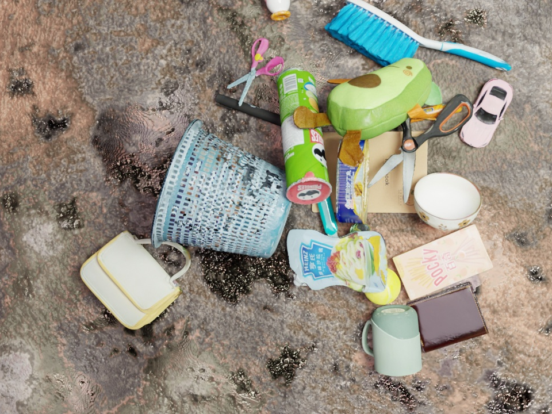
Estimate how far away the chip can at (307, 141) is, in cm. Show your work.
Edges: (298, 68), (309, 204)
True size parallel to the image plane ≈ 22.6 cm
Size in pixels = √((309 - 298)² + (204 - 68)²) = 136 px
Focal length ≈ 530 px
Distance from the camera = focal length · true size / size in pixels = 530 · 22.6 / 136 = 88.1 cm
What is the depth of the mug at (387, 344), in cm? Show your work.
Edges: (391, 304), (391, 376)
True size parallel to the image plane ≈ 12.7 cm
Size in pixels = 376 - 304 = 72 px
Distance from the camera = focal length · true size / size in pixels = 530 · 12.7 / 72 = 93.5 cm
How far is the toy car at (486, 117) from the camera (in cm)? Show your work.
Edges: (504, 80), (470, 145)
True size parallel to the image plane ≈ 12.7 cm
Size in pixels = √((504 - 470)² + (145 - 80)²) = 73 px
Distance from the camera = focal length · true size / size in pixels = 530 · 12.7 / 73 = 92.2 cm
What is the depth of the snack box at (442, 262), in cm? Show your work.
Edges: (401, 280), (484, 245)
True size parallel to the image plane ≈ 16.0 cm
Size in pixels = √((484 - 401)² + (280 - 245)²) = 90 px
Distance from the camera = focal length · true size / size in pixels = 530 · 16.0 / 90 = 94.2 cm
